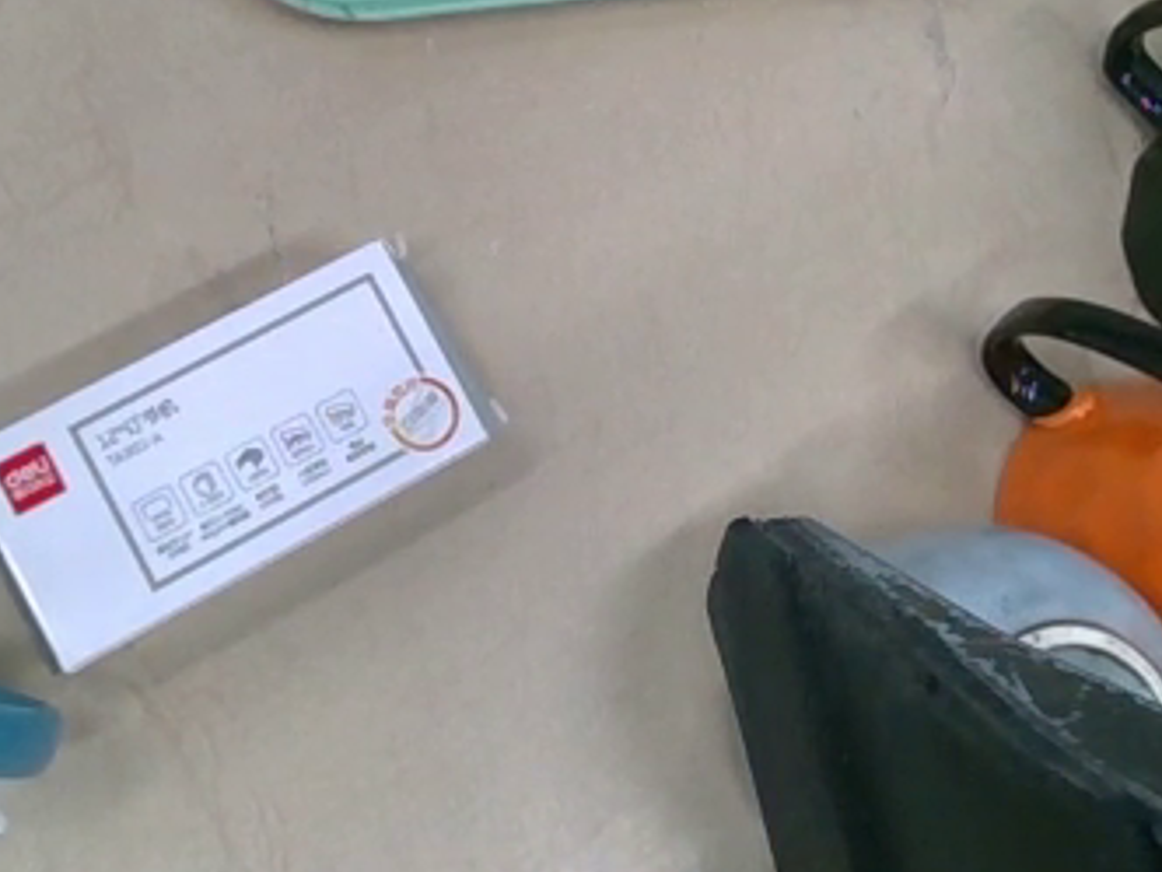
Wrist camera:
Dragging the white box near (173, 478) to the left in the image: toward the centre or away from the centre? away from the centre
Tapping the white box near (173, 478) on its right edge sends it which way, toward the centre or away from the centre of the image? away from the centre
